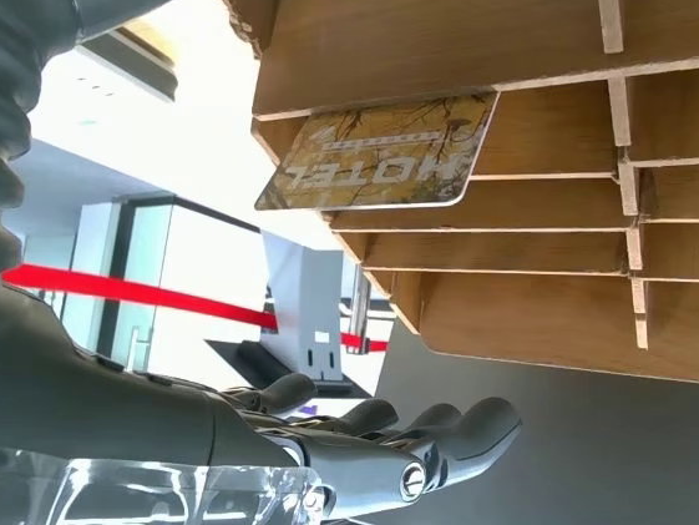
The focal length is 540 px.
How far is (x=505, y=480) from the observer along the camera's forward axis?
28.8 cm

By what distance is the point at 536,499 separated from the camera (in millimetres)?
277

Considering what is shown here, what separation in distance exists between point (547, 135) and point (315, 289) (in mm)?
1494

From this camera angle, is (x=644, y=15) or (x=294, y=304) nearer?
(x=644, y=15)

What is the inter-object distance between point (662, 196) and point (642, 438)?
0.18m

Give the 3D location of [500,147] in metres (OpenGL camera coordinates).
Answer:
(0.044, 0.033, -0.156)

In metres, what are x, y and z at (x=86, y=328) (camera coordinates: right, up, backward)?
(-1.865, -0.473, -3.901)

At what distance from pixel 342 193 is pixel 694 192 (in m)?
0.10

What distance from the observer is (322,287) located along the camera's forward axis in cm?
164.9

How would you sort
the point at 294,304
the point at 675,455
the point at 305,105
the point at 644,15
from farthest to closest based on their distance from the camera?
the point at 294,304 → the point at 675,455 → the point at 305,105 → the point at 644,15

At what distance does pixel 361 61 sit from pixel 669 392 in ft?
0.80

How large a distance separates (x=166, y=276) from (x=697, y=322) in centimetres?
366.4

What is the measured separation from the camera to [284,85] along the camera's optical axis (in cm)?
16.1

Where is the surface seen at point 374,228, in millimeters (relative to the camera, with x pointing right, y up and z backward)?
(9, 12, -193)

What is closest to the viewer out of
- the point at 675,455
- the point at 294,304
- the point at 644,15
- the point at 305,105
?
the point at 644,15

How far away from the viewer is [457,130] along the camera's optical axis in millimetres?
124

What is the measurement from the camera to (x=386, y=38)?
146mm

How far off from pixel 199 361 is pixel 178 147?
3.53 m

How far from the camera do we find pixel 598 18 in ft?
0.38

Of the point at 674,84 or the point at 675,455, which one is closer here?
the point at 674,84

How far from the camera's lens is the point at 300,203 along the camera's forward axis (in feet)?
0.42

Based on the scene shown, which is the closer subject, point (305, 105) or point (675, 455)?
point (305, 105)

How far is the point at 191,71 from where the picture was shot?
1.072 feet
